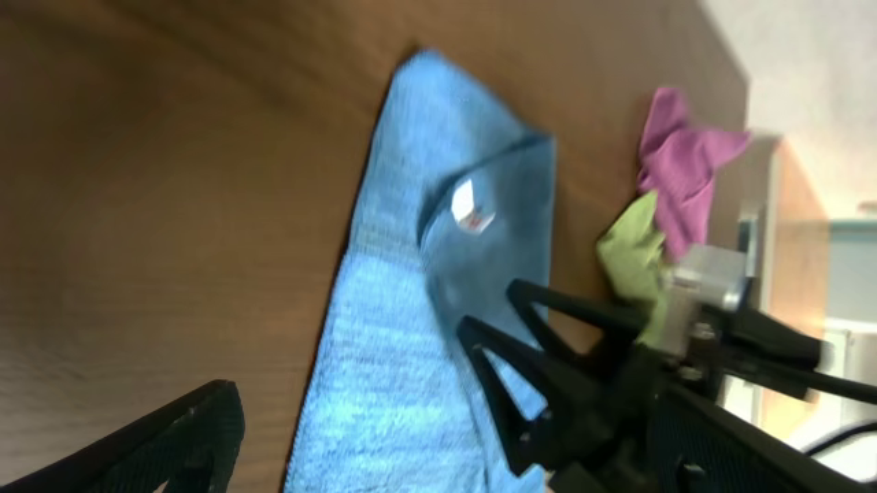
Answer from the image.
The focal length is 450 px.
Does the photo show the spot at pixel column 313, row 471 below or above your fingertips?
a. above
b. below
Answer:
b.
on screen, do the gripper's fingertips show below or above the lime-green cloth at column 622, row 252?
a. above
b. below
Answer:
b.
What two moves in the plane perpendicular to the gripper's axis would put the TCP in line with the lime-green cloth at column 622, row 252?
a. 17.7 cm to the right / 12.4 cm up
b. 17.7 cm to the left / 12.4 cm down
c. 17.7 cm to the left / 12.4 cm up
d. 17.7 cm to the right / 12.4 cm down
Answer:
d.
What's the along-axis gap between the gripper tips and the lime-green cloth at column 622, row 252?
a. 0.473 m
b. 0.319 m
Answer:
b.
